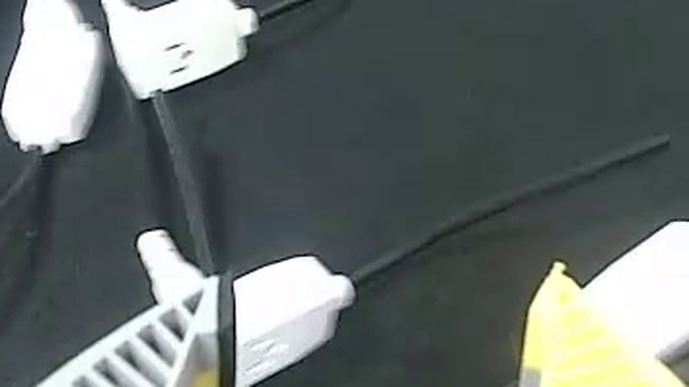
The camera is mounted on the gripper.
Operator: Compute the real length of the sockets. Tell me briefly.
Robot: close to 52 mm
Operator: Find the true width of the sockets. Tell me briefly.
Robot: Something like 33 mm.
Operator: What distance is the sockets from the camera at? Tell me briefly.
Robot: Roughly 344 mm from the viewpoint.
